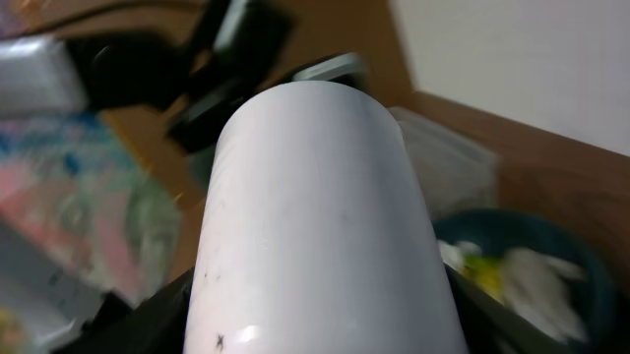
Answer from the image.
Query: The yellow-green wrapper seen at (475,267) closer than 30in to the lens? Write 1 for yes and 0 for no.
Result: 1
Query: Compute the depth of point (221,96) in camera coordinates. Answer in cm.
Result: Around 20.1cm.
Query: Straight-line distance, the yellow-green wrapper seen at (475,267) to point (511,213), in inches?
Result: Around 3.2in.
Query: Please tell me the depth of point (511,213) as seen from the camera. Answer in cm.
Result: Around 39.4cm.
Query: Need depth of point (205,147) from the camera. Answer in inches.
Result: Around 8.2in.
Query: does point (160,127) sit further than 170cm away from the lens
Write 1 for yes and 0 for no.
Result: 0
